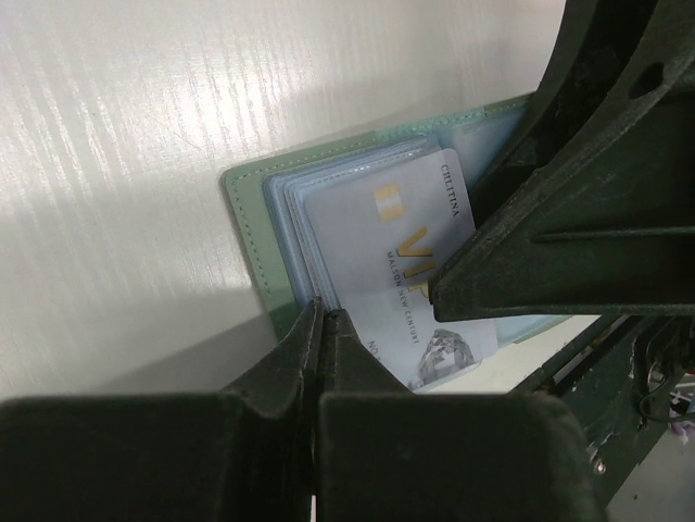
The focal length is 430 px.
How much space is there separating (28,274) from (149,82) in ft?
0.201

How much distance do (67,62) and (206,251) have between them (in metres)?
0.061

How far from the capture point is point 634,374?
346mm

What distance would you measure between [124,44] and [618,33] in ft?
0.487

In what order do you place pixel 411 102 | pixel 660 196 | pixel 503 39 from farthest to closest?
1. pixel 503 39
2. pixel 411 102
3. pixel 660 196

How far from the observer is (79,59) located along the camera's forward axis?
0.361 feet

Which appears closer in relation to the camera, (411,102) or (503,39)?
(411,102)

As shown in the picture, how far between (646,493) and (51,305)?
484 mm

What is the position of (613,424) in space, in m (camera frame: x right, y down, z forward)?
(0.205, 0.123, 0.329)

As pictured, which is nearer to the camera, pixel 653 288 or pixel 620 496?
pixel 653 288

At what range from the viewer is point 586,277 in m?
0.125

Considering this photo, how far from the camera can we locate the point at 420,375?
159 mm

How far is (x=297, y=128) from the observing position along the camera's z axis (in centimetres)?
14.9

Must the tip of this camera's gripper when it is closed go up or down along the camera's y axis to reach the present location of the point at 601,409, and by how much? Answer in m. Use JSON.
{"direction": "down", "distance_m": 0.089}

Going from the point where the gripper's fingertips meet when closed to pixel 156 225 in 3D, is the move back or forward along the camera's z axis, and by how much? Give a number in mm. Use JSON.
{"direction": "back", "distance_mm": 25}

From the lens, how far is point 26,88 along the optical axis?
10.4cm

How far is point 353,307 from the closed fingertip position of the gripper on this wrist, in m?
0.009

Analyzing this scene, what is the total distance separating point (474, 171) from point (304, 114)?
63mm

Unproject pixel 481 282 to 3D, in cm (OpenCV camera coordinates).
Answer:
(3.9, 0.5, 12.6)

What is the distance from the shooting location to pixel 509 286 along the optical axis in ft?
0.415

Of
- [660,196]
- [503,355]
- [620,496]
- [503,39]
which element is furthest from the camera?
[620,496]

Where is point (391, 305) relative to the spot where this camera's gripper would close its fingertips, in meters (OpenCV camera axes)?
(0.021, -0.005, 0.001)

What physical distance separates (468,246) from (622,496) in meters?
0.356

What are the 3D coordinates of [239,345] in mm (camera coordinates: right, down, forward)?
(-37, 26, 143)

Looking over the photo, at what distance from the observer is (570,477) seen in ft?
0.097

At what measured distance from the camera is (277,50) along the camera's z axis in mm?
142

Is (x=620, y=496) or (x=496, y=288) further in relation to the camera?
(x=620, y=496)
